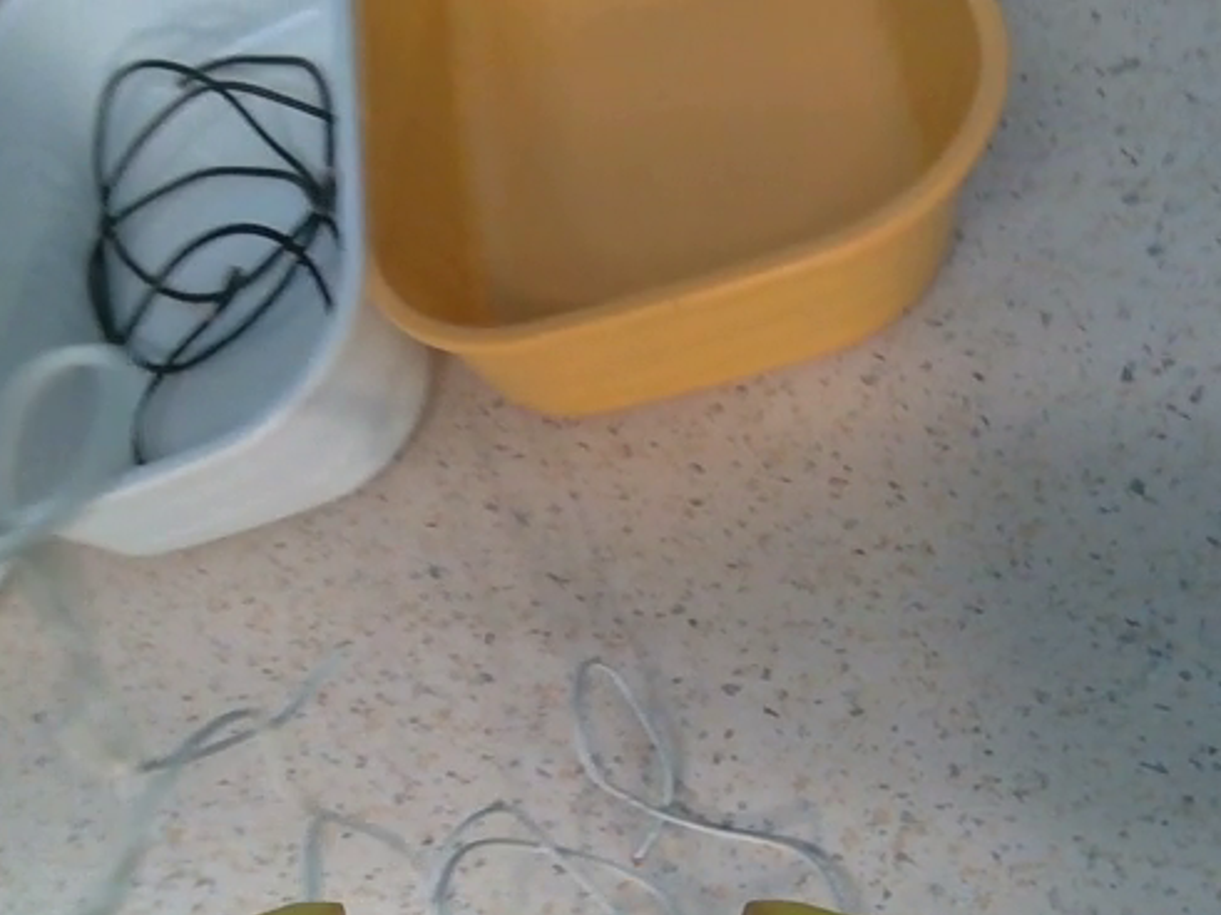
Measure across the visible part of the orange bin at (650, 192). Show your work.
Physical size ≈ 14.9 cm
Edges: (371, 201), (953, 201)
Size in pixels = 953 - 371 = 582 px
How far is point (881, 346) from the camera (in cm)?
27.1
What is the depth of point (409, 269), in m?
0.272
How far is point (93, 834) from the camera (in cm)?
31.3
